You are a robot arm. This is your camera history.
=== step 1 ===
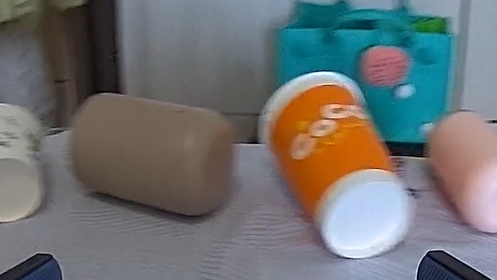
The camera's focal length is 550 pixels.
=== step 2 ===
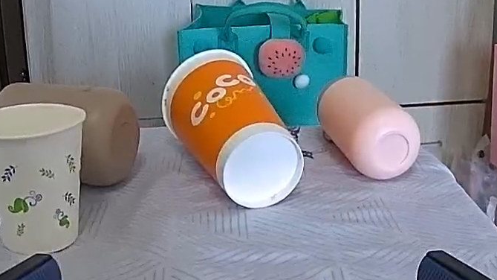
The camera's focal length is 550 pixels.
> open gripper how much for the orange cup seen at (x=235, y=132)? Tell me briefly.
About 0.068 m.
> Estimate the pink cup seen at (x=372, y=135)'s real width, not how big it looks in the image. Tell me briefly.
Somewhere near 0.056 m.
